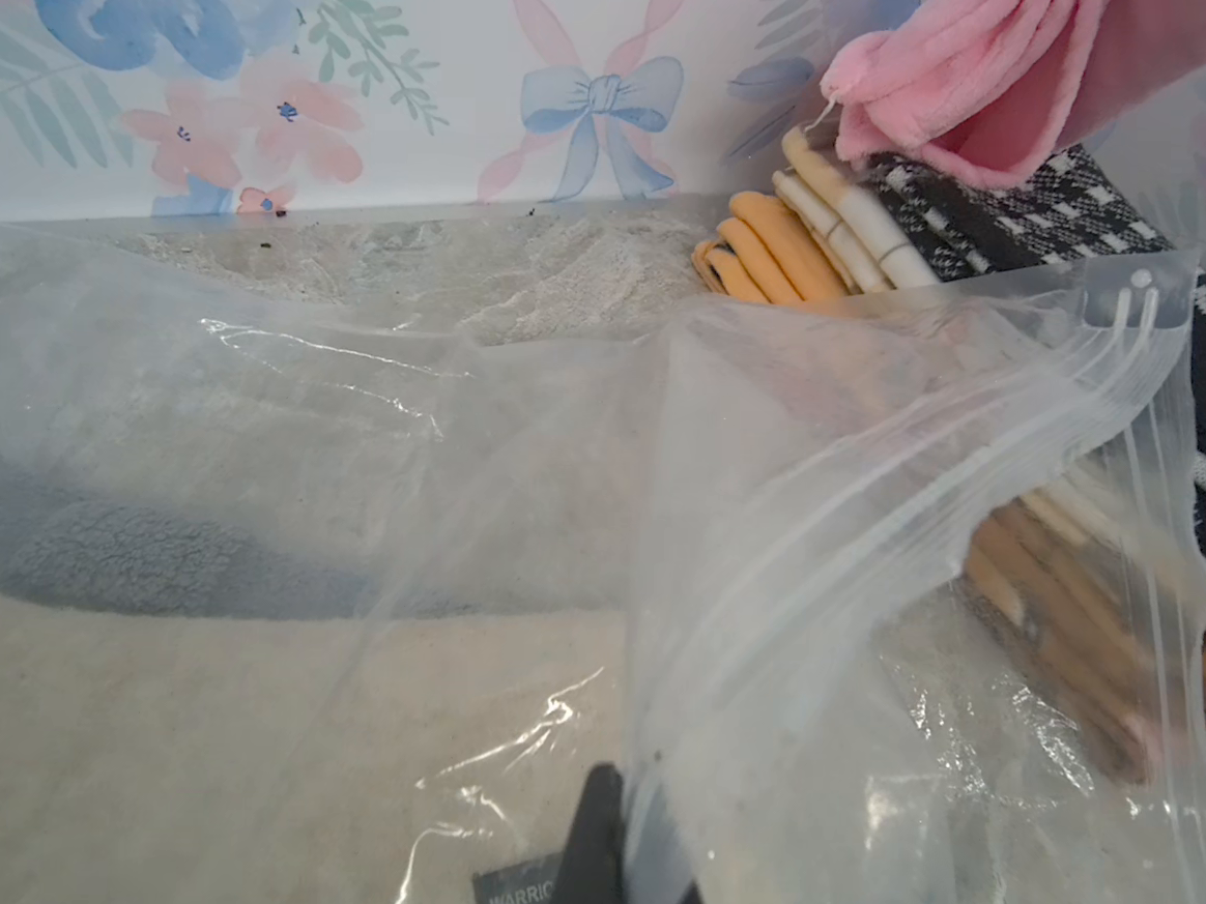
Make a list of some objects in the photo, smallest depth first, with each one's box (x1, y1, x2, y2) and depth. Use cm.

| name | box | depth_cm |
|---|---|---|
| cream folded towel | [781, 126, 939, 288] | 50.0 |
| orange folded cloth | [729, 192, 849, 301] | 52.4 |
| orange folded cloth | [718, 217, 803, 304] | 53.5 |
| orange folded cloth | [704, 242, 770, 303] | 53.8 |

